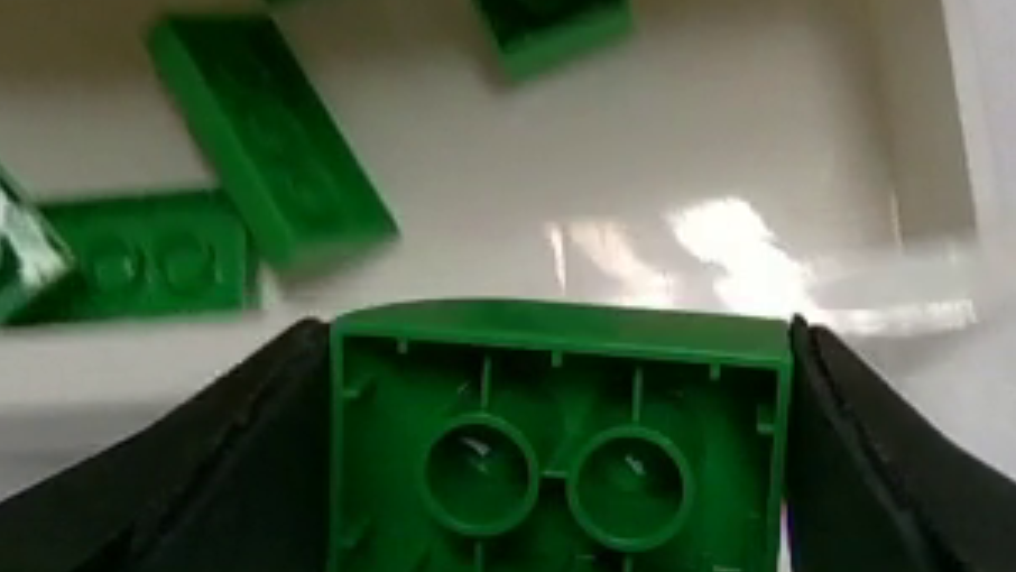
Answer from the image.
The breadth of the small green brick @ (270, 139) is about 0.029 metres.
Relative to the camera, the small green brick @ (270, 139) sits at a depth of 0.285 metres.
The depth of the longer green brick @ (546, 466) is 0.132 metres.
